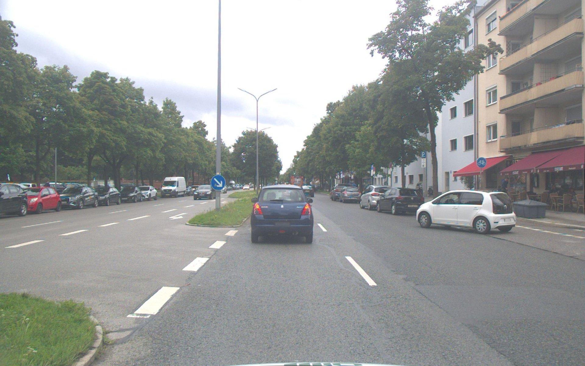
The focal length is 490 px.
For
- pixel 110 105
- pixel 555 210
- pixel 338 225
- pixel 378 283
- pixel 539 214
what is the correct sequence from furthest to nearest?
pixel 110 105 → pixel 555 210 → pixel 539 214 → pixel 338 225 → pixel 378 283

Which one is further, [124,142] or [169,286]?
[124,142]

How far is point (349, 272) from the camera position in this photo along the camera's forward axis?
28.8ft

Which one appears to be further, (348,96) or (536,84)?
(348,96)

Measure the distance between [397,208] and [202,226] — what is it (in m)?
12.9

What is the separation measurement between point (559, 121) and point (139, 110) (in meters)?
37.8

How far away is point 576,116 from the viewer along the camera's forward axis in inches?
1176

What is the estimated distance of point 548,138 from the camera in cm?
2962

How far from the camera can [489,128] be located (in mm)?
39369

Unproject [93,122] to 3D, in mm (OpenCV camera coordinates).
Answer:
(-14839, -3985, 35832)

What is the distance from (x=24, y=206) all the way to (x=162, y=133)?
2754 centimetres

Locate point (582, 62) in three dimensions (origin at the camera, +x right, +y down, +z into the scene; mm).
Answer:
(15663, -6168, 27010)

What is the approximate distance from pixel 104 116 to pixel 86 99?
1.92 meters

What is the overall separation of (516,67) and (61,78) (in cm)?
3191

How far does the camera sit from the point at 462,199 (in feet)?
58.5

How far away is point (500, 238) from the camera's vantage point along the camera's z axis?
15060 mm

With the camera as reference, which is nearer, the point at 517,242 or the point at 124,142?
the point at 517,242

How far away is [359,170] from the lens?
47191 mm

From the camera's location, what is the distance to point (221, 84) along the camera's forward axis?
1964cm

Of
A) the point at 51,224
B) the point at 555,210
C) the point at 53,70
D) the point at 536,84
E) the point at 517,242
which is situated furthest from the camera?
the point at 53,70

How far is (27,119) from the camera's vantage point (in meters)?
28.0

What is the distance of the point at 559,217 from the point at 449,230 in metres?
7.95

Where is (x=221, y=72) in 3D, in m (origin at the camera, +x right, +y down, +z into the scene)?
(-3.02, -4.07, 19.63)
